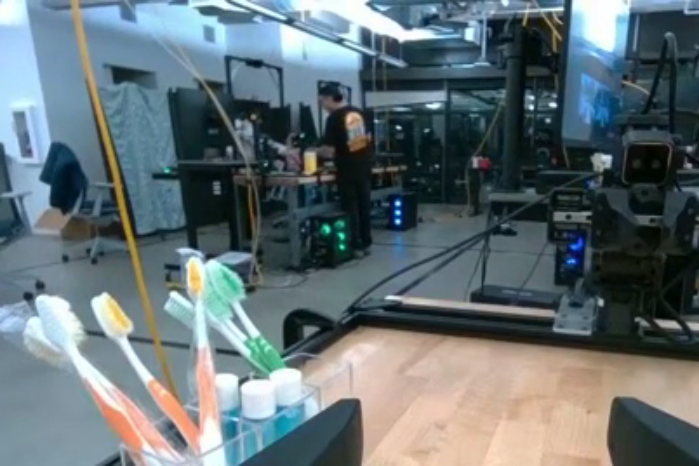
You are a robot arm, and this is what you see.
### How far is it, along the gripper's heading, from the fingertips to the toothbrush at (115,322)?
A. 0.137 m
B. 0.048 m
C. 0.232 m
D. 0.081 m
C

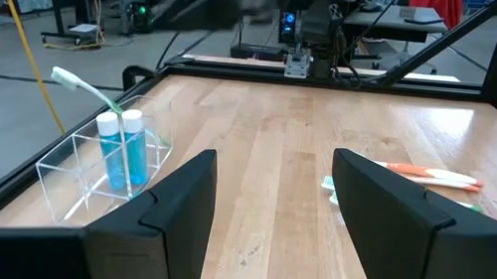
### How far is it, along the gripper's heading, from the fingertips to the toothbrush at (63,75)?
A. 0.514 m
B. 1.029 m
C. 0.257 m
C

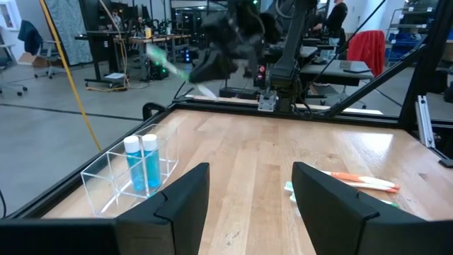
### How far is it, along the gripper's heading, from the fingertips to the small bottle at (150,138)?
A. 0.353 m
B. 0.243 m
B

